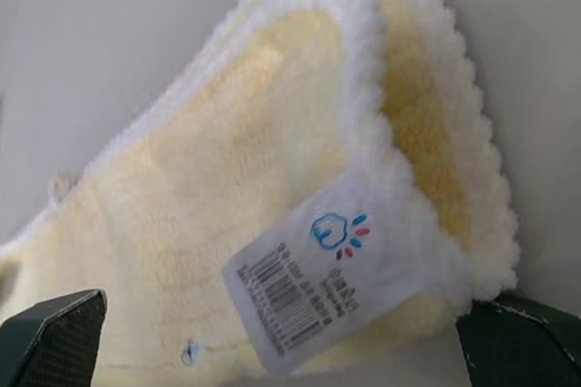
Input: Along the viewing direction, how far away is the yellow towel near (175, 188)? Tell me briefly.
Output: Somewhere near 14.9 cm.
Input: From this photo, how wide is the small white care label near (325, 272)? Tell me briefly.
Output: About 2.5 cm, judging by the image.
